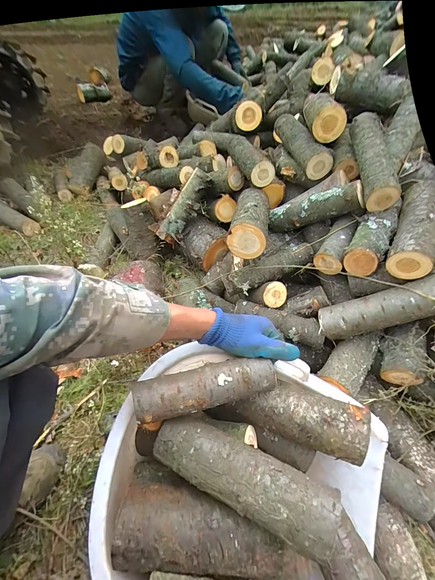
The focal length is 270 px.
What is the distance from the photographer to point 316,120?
61.5 cm

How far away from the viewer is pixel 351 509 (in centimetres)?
42.9

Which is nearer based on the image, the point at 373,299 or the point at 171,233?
the point at 373,299

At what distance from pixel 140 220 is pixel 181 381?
1.765 feet

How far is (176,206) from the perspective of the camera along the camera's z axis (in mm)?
761

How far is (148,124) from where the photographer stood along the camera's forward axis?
1.574m

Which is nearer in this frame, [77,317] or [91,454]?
[77,317]

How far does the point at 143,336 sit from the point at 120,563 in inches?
11.22

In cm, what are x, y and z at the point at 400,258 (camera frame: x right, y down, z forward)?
(30.1, -5.1, 43.8)

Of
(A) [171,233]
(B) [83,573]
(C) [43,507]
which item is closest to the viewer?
(B) [83,573]

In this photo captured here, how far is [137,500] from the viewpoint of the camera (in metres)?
0.369

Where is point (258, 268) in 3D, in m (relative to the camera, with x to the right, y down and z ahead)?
(0.091, -0.046, 0.590)

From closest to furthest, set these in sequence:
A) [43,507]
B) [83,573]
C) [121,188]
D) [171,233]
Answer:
1. [83,573]
2. [43,507]
3. [171,233]
4. [121,188]

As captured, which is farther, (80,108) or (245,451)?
(80,108)

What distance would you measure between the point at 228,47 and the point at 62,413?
2.434 metres

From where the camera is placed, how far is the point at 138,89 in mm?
1558

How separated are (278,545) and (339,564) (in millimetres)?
109

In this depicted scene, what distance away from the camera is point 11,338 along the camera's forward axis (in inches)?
9.79

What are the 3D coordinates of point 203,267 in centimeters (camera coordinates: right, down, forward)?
(-4.3, -6.7, 78.8)

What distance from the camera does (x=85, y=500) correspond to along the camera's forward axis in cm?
48.8

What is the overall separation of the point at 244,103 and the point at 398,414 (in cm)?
89.3

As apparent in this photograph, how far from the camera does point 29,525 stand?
47.0cm

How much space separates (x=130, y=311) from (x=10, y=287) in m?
0.118
